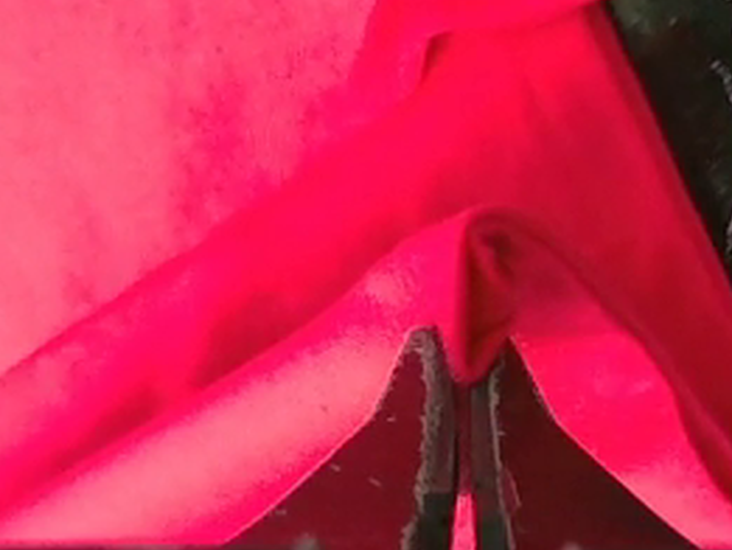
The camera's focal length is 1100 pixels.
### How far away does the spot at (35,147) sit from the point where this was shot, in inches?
~9.3 inches.

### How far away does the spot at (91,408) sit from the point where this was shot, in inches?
~10.0 inches.

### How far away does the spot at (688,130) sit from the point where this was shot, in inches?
~7.0 inches.

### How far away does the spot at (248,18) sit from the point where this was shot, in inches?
~7.9 inches.

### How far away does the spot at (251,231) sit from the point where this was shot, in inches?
~8.6 inches.

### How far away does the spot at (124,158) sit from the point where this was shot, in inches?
~8.9 inches.

